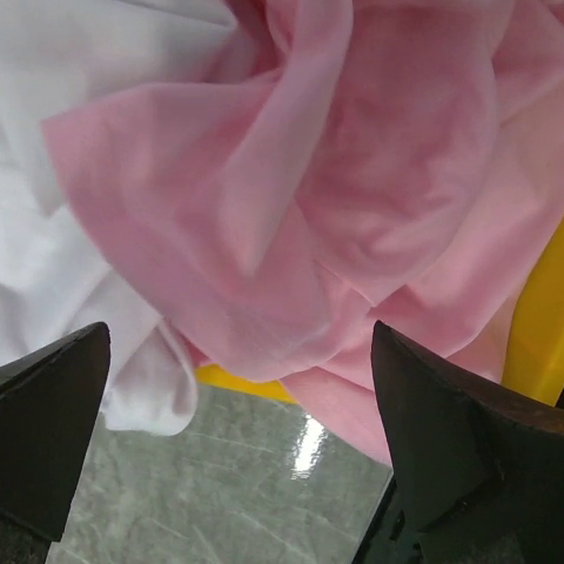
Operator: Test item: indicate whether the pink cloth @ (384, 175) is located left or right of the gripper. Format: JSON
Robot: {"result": "right"}
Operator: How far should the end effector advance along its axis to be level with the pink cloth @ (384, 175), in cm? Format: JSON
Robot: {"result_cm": 6.8}
